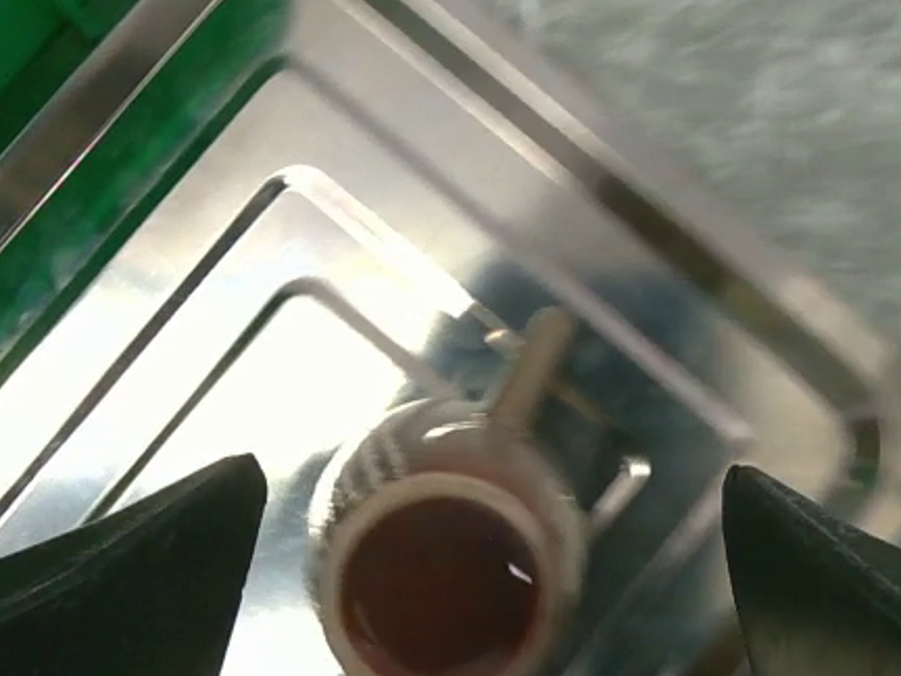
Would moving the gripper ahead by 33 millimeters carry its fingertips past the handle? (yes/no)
no
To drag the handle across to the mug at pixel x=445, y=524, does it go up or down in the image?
down
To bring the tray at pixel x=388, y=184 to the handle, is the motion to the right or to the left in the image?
right
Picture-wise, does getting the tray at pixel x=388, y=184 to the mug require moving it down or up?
down
